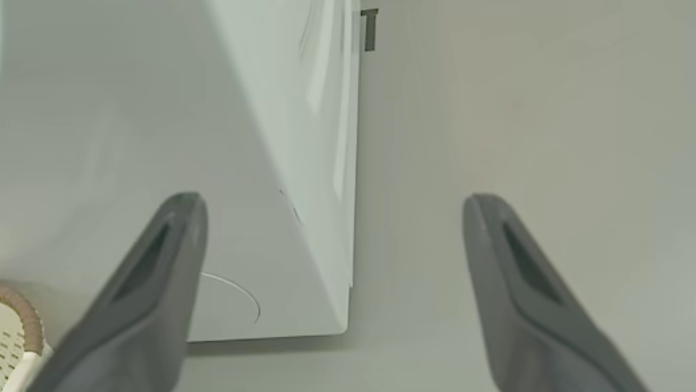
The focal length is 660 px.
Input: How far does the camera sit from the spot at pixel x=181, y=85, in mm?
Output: 298 mm.
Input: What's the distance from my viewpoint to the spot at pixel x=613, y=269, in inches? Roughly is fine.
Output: 21 in.
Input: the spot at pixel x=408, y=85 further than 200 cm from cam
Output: Nope.
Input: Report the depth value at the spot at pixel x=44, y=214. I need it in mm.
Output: 377 mm.
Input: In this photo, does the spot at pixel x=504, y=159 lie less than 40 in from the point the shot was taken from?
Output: Yep.
